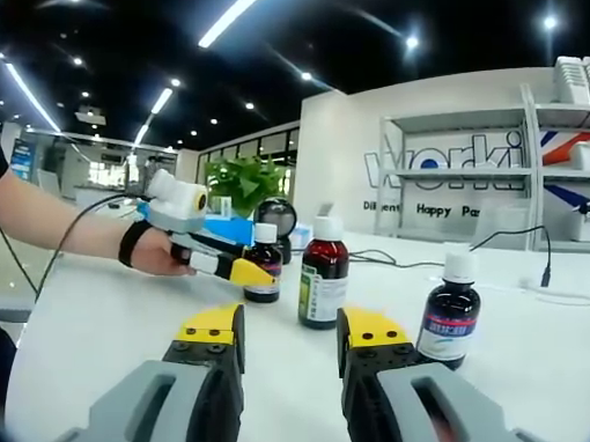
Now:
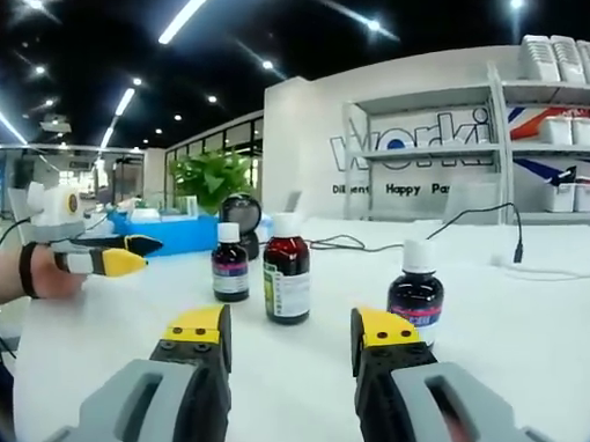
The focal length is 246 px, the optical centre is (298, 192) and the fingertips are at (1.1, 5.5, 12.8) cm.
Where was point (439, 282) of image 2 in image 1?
[476, 294]
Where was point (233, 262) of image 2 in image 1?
[267, 262]
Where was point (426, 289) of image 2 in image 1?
[464, 299]
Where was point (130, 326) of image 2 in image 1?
[153, 320]
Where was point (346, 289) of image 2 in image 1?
[376, 301]
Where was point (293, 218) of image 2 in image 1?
[334, 222]
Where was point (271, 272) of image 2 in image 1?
[310, 274]
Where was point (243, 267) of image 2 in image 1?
[277, 269]
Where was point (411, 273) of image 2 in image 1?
[451, 283]
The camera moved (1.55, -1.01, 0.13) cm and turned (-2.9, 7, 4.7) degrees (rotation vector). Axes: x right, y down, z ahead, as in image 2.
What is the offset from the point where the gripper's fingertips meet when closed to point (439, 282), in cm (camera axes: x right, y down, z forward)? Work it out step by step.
Same point in image 1: (476, 294)
Lens distortion: too large to triangulate
Depth ~ 15.9 cm
Right of the camera ~ 10.9 cm
Down from the camera ~ 7.0 cm
From the fingertips = (right, down, depth) - fingertips = (10.9, 7.0, 15.9) - (1.1, 5.5, 12.8) = (9.8, 1.5, 3.1) cm
Is that point where the fingertips would close? no
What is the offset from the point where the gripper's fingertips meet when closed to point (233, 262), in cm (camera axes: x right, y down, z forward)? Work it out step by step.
Same point in image 1: (267, 262)
Lens distortion: too large to triangulate
Depth ~ 28.3 cm
Right of the camera ~ -8.0 cm
Down from the camera ~ 8.5 cm
From the fingertips = (right, down, depth) - fingertips = (-8.0, 8.5, 28.3) - (1.1, 5.5, 12.8) = (-9.1, 3.0, 15.5) cm
Is that point where the fingertips would close? no
